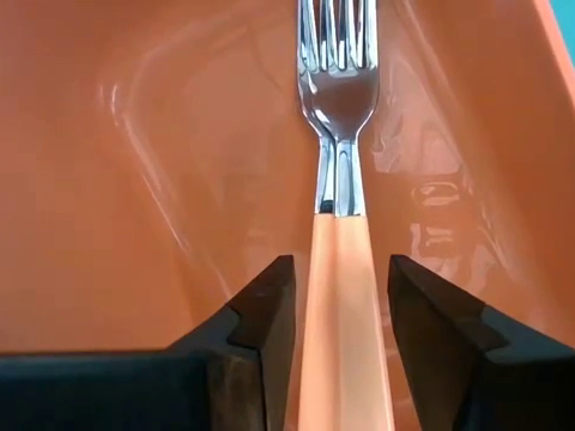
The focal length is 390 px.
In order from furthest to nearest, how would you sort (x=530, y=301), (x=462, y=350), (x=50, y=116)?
(x=530, y=301)
(x=50, y=116)
(x=462, y=350)

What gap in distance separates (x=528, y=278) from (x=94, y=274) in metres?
0.147

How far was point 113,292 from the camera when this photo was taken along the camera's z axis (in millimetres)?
121

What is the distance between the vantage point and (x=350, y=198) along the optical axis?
0.122m

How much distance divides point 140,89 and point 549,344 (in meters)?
0.145

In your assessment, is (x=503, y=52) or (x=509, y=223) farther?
(x=509, y=223)

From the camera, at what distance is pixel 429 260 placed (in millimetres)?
143

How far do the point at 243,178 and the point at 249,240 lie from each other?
2.4cm

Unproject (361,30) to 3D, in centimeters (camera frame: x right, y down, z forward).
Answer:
(2.3, -5.8, 12.1)

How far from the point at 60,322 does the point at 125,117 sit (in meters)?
0.078

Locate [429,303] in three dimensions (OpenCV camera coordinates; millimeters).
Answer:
(28, 17, 76)

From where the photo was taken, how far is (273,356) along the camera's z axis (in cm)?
7.1

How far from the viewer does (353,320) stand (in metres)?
0.112

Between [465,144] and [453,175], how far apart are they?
0.012 m

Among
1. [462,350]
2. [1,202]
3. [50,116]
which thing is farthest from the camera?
[50,116]

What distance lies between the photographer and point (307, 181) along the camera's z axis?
144 mm

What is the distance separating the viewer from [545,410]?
0.147ft

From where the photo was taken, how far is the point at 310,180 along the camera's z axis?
0.144 metres

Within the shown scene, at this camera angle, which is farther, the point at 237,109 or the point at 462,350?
the point at 237,109

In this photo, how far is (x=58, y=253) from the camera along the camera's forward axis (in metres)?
0.106

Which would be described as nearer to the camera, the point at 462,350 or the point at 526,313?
the point at 462,350

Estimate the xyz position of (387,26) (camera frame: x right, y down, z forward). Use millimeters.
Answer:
(34, -65, 132)

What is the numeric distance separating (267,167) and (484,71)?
0.256 feet
